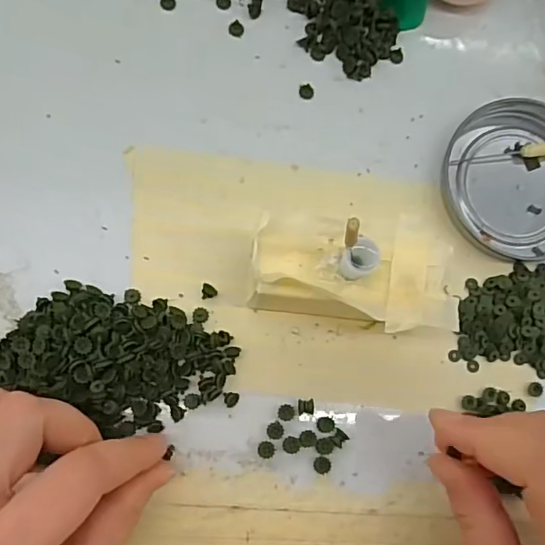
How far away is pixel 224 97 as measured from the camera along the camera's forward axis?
10.86 inches

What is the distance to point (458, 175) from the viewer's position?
27.7 cm

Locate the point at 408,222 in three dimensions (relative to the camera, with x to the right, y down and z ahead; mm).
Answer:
(57, -19, 232)

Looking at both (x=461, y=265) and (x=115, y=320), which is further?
(x=461, y=265)

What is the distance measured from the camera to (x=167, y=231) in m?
0.255

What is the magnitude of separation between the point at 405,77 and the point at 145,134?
0.433ft

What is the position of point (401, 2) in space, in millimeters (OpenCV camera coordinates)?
(62, -126, 284)

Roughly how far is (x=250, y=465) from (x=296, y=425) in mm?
27

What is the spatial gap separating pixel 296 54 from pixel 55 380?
192 mm

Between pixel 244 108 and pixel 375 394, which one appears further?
pixel 244 108

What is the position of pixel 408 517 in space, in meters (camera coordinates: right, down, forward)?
(0.062, 0.113, 0.230)

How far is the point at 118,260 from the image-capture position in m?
0.249

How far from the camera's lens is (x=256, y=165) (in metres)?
0.268

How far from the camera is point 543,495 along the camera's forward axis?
0.160 meters

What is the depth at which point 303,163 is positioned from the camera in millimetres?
272

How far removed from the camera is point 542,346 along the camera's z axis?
25.5 centimetres

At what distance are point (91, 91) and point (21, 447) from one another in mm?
172

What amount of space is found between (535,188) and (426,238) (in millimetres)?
88

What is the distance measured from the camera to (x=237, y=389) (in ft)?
0.777

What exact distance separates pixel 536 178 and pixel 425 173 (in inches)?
2.30

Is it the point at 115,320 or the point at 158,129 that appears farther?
the point at 158,129
